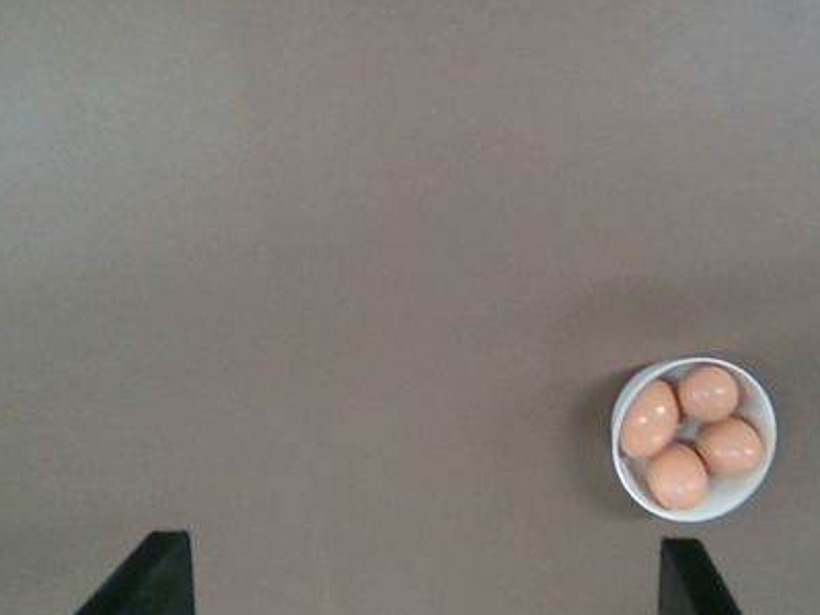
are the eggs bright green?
no, they're light brown

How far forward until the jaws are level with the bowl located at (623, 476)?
roughly 39.4 cm

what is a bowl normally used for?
It's normally used for holding or serving food.

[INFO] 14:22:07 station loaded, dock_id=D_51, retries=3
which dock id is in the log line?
D_51

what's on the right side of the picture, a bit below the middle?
It's a small white bowl with eggs in it.

